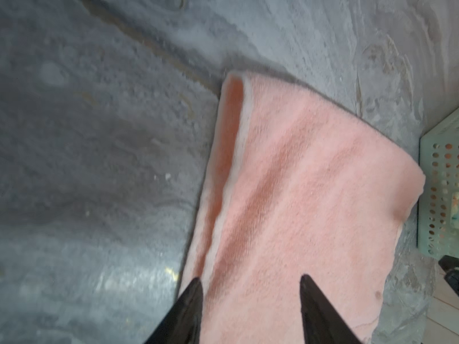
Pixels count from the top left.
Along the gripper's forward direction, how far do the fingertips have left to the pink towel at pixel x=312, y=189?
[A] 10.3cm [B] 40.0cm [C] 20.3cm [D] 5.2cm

A

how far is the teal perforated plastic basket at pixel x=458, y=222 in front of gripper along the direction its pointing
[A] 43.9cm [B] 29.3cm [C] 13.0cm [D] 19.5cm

D

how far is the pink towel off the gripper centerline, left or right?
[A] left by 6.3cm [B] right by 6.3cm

B

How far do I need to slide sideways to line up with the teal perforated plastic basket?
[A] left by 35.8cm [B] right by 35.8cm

B

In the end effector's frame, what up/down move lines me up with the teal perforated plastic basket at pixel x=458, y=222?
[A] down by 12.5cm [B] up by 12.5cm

A

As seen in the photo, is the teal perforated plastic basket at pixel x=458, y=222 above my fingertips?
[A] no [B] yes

B

